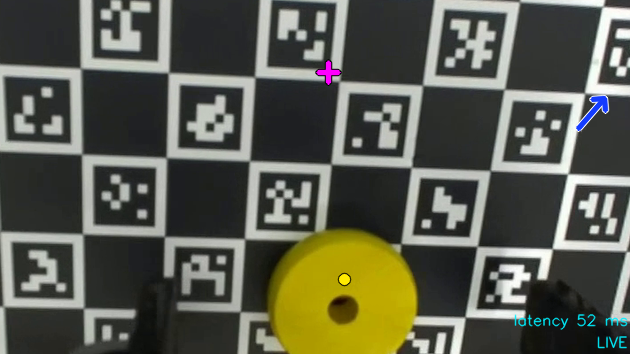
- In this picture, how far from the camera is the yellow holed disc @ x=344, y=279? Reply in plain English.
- 0.157m or so.
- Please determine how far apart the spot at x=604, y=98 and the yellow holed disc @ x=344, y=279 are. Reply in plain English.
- I'd say 0.077m.
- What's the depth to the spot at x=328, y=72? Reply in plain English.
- 0.155m.
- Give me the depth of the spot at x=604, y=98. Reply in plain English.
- Looks like 0.170m.
